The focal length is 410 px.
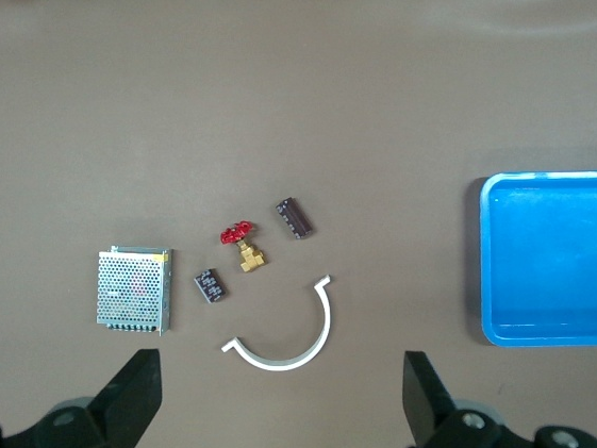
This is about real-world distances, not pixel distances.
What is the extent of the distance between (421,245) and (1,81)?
0.72 metres

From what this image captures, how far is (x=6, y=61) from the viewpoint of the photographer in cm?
66.4

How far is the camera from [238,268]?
65.7 cm

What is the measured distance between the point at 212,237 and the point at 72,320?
0.863ft

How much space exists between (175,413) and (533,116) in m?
0.74

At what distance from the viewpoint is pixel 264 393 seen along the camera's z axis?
2.166ft

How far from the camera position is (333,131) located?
0.65m

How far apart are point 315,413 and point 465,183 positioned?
435 millimetres

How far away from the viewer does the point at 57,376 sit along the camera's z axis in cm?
67.2

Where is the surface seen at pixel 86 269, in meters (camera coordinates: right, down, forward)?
(-0.339, 0.073, 0.667)

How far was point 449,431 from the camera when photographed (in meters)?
0.10

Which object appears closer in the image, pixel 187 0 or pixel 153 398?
pixel 153 398

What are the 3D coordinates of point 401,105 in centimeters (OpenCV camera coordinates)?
(16.3, -18.6, 64.2)

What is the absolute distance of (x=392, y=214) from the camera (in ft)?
2.12

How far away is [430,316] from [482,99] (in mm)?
352

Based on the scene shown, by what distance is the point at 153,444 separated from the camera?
0.67 m

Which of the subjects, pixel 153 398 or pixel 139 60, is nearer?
pixel 153 398

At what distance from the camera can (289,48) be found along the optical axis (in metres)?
0.65

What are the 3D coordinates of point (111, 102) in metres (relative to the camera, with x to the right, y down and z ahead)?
(-0.299, -0.194, 0.659)

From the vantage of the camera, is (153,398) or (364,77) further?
(364,77)

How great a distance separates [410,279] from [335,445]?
0.29 m
